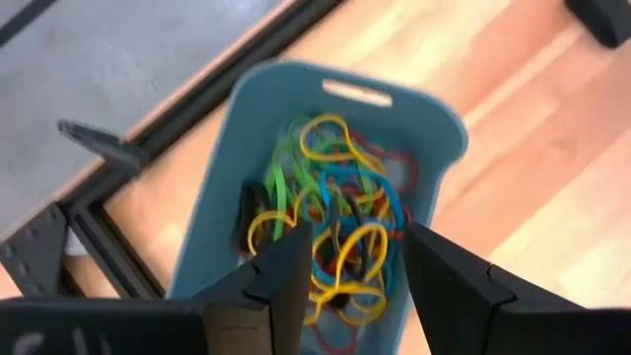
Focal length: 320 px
(1) what depth is the point at (37, 227) at
Solution: 24.6 centimeters
(2) What's the distance to the point at (53, 217) from the camera position?
Solution: 24.7 centimeters
(3) How much farther into the scene does the point at (71, 43) lie than the point at (504, 76)?
Solution: 81.6 centimeters
(4) The point at (123, 195): less than 70 centimeters from camera? Answer yes or no.
Solution: Yes
(5) I'm trying to figure out how much farther back the point at (25, 202) is than the point at (442, 158). Any idea?
Solution: 82.8 centimeters
